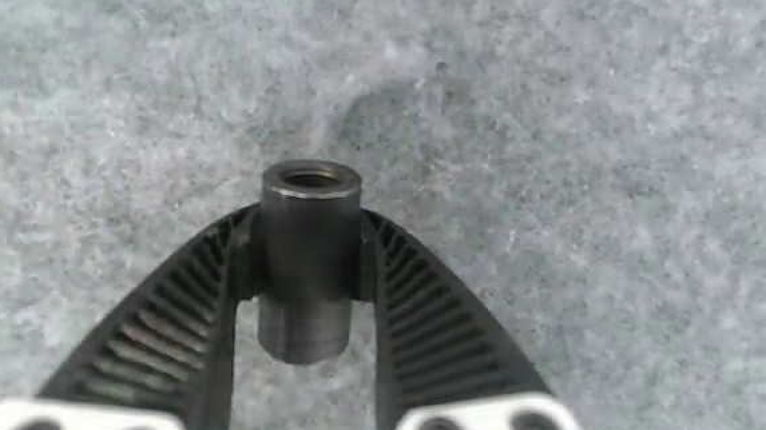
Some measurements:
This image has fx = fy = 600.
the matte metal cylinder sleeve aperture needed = 17 mm.
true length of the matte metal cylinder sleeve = 38 mm.
